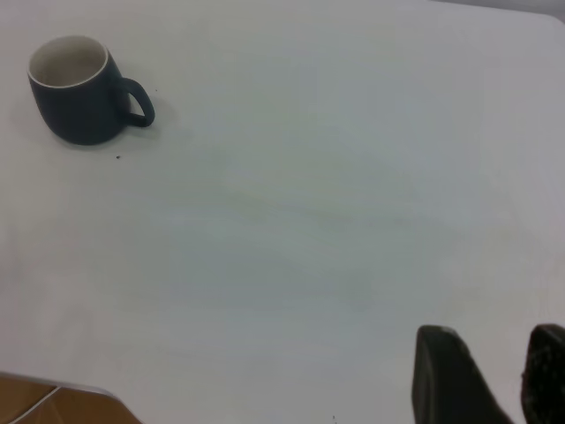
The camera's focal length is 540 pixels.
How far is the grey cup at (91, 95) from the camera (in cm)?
52.5
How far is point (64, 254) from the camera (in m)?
0.51
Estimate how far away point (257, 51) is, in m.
0.66
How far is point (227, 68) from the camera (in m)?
0.64
